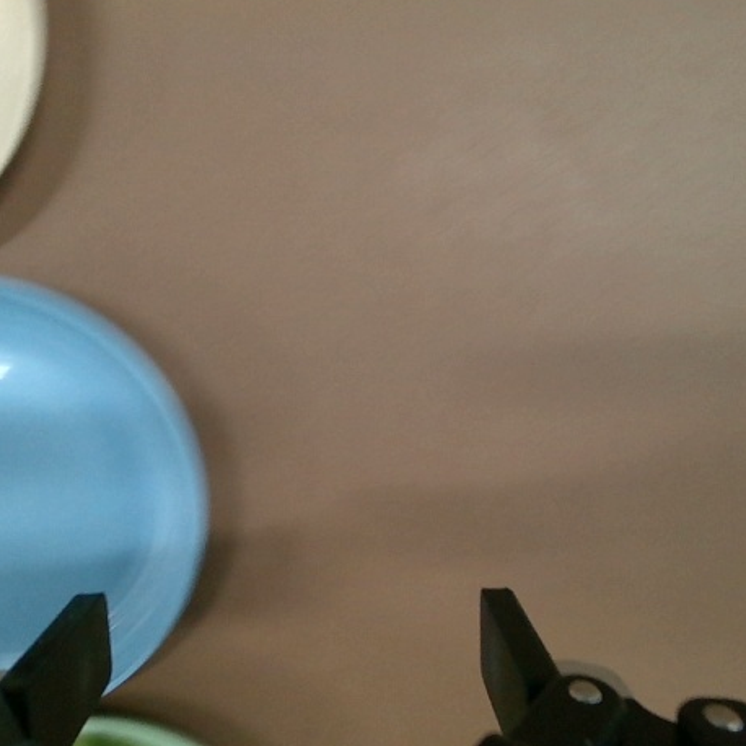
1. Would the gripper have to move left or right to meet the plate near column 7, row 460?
Left.
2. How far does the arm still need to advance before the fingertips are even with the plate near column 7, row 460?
12.0 cm.
